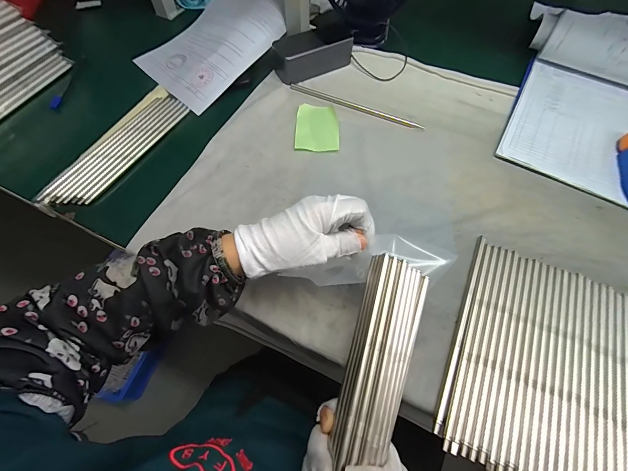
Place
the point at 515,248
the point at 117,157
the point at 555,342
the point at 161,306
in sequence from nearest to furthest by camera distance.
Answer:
the point at 161,306 → the point at 555,342 → the point at 515,248 → the point at 117,157

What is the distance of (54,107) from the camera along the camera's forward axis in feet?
1.674

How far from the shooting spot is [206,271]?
24.5cm

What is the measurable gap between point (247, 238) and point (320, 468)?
0.597ft

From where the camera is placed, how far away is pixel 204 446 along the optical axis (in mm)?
229

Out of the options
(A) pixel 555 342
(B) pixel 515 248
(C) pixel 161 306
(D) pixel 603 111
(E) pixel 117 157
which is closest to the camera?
(C) pixel 161 306

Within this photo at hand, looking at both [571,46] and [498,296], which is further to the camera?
[571,46]

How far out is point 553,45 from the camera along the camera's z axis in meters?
0.520

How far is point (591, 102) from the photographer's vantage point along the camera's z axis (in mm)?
500

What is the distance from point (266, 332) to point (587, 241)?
1.338ft

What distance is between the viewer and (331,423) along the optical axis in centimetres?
25.6

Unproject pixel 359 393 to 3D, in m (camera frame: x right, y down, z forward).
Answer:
(0.036, 0.124, 0.244)

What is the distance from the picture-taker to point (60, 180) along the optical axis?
0.414 m

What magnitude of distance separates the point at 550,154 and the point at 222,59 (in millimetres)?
518

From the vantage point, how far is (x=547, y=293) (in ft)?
1.143

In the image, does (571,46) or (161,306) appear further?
(571,46)

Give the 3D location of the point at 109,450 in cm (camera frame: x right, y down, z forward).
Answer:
(-13.4, 14.1, 20.4)

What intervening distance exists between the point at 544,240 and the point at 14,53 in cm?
81.6

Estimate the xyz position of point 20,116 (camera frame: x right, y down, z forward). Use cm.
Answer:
(-48.5, -19.7, 51.4)

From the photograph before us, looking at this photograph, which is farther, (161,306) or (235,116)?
(235,116)

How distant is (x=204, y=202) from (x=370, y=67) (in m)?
0.379

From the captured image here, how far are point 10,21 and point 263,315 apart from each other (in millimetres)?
596

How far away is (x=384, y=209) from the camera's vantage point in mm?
398
